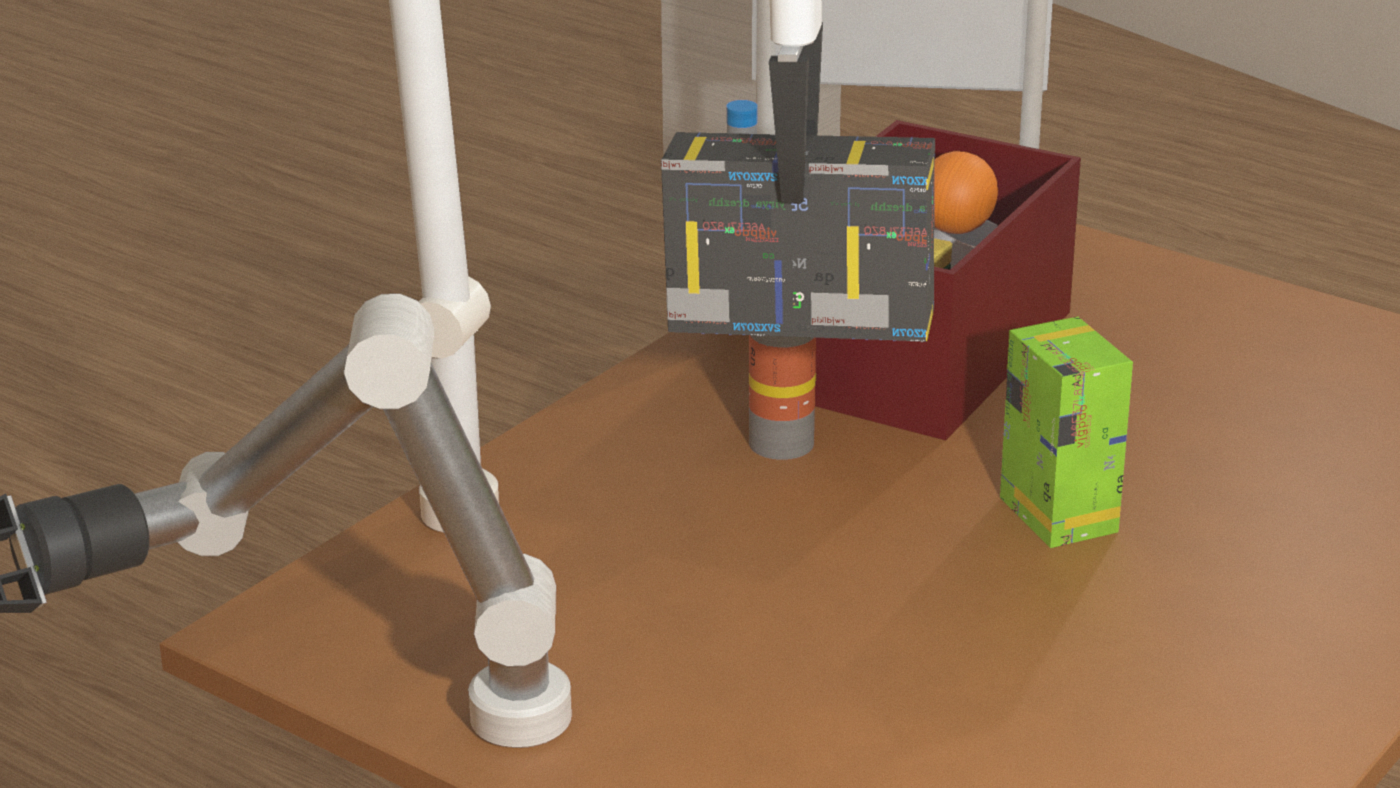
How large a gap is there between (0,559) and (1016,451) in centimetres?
187.6

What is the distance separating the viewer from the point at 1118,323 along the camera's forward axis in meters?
2.558

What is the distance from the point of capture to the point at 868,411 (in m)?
2.381

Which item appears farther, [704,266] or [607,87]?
[607,87]

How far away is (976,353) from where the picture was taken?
7.771ft

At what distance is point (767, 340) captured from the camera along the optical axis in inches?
89.31

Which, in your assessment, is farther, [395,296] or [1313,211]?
[1313,211]

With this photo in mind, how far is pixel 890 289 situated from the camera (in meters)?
1.962

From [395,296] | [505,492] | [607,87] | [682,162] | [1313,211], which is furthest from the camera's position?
[607,87]

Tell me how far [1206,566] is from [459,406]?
2.123ft

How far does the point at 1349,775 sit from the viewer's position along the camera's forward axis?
1.904m

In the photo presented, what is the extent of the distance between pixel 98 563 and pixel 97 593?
1.603 meters

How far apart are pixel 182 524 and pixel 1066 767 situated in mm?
710

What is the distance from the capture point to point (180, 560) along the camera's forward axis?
358.5 centimetres

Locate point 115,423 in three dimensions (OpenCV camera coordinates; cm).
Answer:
(-90.1, 4.5, 393.3)

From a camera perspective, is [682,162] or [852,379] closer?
[682,162]

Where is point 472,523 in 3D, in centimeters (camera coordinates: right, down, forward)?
(-16.6, 9.4, 185.9)

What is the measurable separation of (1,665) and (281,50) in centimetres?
225.3

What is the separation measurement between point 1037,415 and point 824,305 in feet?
0.912

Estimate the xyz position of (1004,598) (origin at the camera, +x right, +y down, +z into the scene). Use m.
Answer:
(0.253, 0.170, 2.118)

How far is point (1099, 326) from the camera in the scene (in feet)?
8.374

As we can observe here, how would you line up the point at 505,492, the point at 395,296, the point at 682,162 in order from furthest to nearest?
the point at 505,492
the point at 682,162
the point at 395,296

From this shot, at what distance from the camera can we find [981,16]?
3578mm
